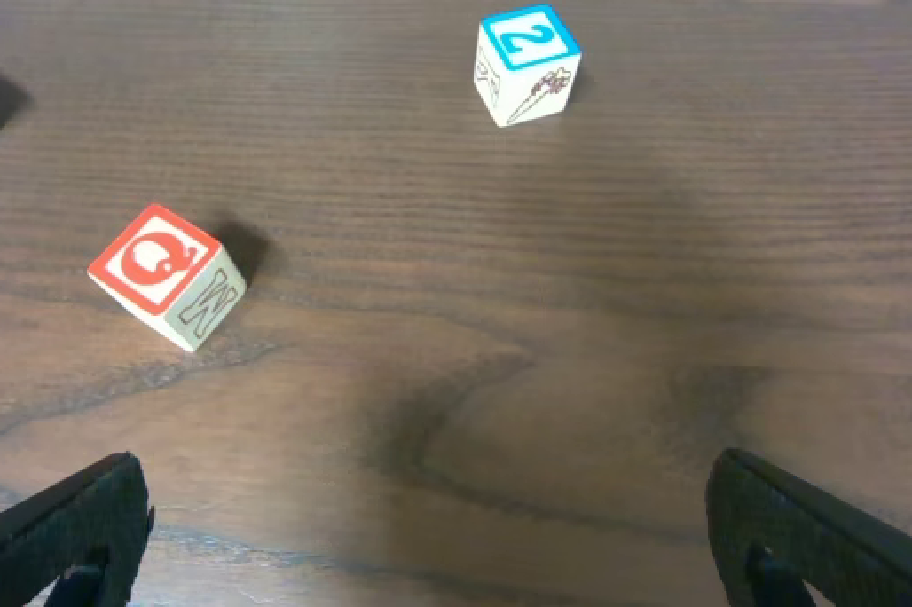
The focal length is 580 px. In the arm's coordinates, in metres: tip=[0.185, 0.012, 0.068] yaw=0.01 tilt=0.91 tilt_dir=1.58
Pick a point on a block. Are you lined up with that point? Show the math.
Block: pixel (165, 270)
Where the gripper would land if lowered straight down: (420, 535)
Error right in the image ≈ -0.075 m
Error up in the image ≈ 0.071 m
Image right, in the arm's axes = (cos(yaw), sin(yaw)) = (cos(0.01), sin(0.01)) = (1.000, 0.010)
Image up, in the arm's axes = (-sin(yaw), cos(yaw)) = (-0.010, 1.000)
Move = error right × image right + error up × image up = -0.075 × (1.000, 0.010) + 0.071 × (-0.010, 1.000) = (-0.076, 0.070) m
Goal = tip + move = (0.185, 0.012) + (-0.076, 0.070) = (0.109, 0.082) m
Length of the move = √((-0.076)² + 0.070²) = 0.103 m
Lined up (within 0.02 m)? 0.103 ≥ 0.02, so no
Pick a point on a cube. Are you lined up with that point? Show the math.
Cube: pixel (527, 54)
Where the gripper would land if lowered straight down: (420, 535)
Error right in the image ≈ 0.039 m
Error up in the image ≈ 0.159 m
Image right, in the arm's axes = (cos(yaw), sin(yaw)) = (cos(0.01), sin(0.01)) = (1.000, 0.010)
Image up, in the arm's axes = (-sin(yaw), cos(yaw)) = (-0.010, 1.000)
Move = error right × image right + error up × image up = 0.039 × (1.000, 0.010) + 0.159 × (-0.010, 1.000) = (0.037, 0.159) m
Goal = tip + move = (0.185, 0.012) + (0.037, 0.159) = (0.222, 0.171) m
Length of the move = √(0.037² + 0.159²) = 0.163 m
Lined up (within 0.02 m)? 0.163 ≥ 0.02, so no
